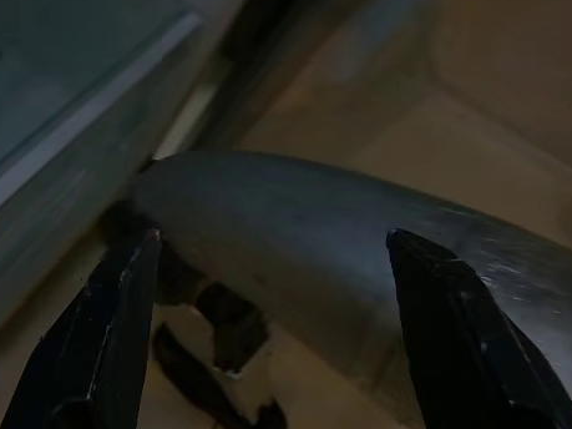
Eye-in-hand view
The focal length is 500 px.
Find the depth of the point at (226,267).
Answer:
I'd estimate 11.6 in.
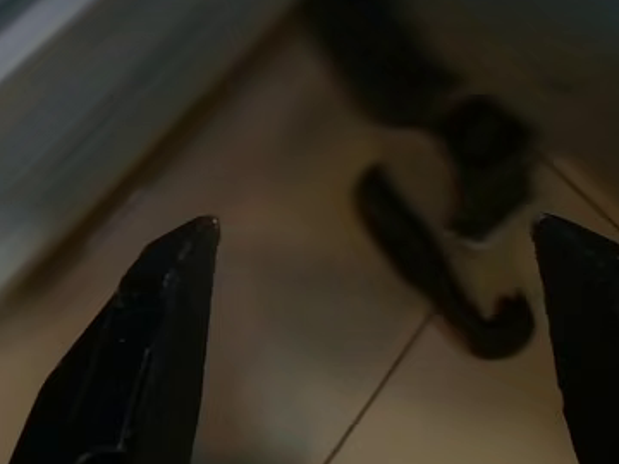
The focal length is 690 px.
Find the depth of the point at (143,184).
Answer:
I'd estimate 23.4 in.
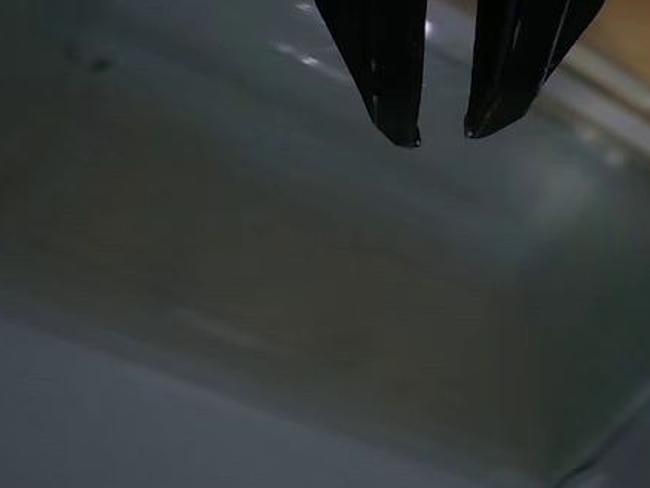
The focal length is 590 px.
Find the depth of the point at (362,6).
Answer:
I'd estimate 2.7 in.
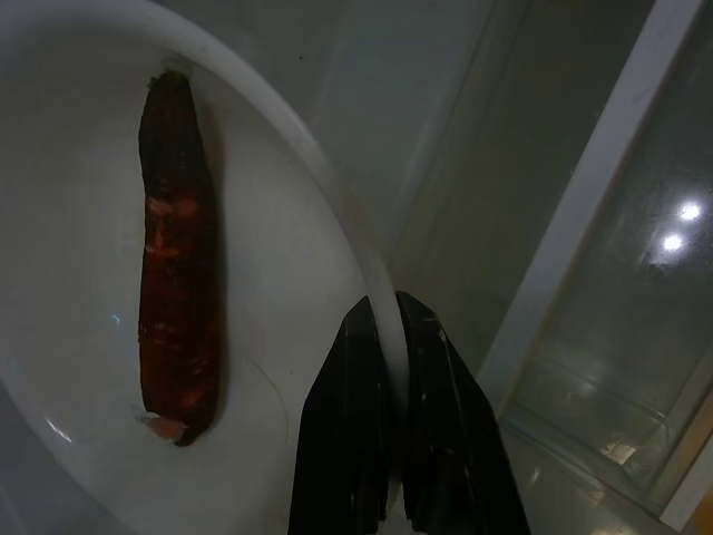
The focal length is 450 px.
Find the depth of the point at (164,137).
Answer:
I'd estimate 4.5 in.
